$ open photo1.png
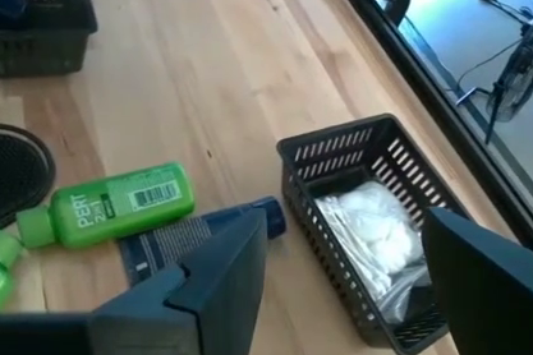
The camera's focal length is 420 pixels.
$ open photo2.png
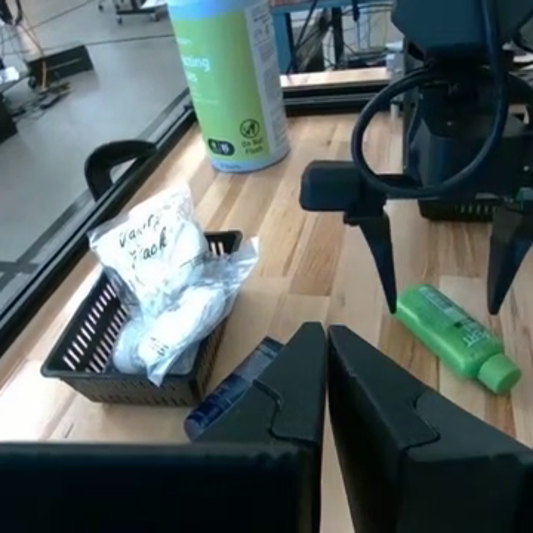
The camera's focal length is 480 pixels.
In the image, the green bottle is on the right.
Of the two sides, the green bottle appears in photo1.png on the left.
